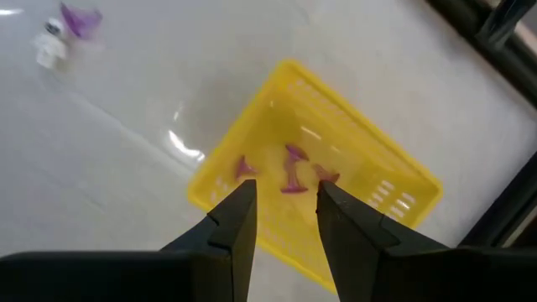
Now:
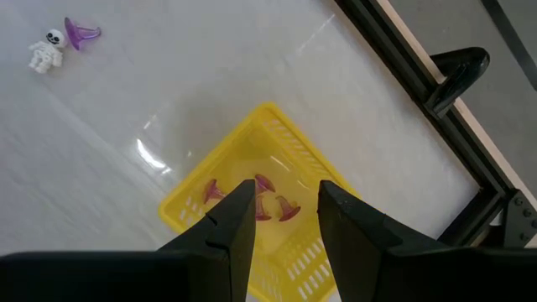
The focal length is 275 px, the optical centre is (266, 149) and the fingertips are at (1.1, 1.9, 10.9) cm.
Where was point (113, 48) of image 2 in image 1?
[117, 30]
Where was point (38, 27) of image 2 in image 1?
[36, 19]
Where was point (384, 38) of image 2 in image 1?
out of view
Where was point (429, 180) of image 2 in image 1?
[486, 127]
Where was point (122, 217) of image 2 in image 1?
[157, 205]
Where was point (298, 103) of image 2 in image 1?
[323, 59]
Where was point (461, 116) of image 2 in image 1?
[523, 43]
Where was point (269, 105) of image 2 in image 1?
[290, 62]
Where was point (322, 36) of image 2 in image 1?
out of view
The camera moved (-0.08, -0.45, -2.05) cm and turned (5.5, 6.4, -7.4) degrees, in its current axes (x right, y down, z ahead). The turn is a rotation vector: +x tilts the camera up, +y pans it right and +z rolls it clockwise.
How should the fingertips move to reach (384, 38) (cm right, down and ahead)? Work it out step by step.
In image 1: out of view, so can't triangulate
Depth ≈ 25.0 cm
Right of the camera ≈ 10.9 cm
Down from the camera ≈ -10.2 cm
Offset = (right, down, depth) - fingertips = (10.9, -10.2, 25.0) - (1.1, 1.9, 10.9) = (9.8, -12.1, 14.1) cm
Would the fingertips close on that exact spot? no
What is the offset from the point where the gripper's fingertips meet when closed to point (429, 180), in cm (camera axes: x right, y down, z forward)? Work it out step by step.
In image 1: (486, 127)
Lens distortion: small, but there's too little parallax to triangulate reliably
Depth ≈ 30.0 cm
Right of the camera ≈ 18.0 cm
Down from the camera ≈ 3.4 cm
Offset = (right, down, depth) - fingertips = (18.0, 3.4, 30.0) - (1.1, 1.9, 10.9) = (16.9, 1.5, 19.1) cm
Would the fingertips close on that exact spot? no
